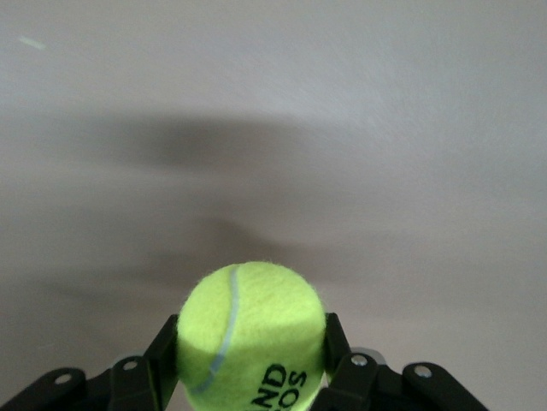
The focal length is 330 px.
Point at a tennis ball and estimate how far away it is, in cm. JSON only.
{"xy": [251, 323], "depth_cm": 11.5}
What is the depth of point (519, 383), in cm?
26.2
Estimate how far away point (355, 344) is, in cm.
25.1
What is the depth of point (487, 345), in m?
0.253
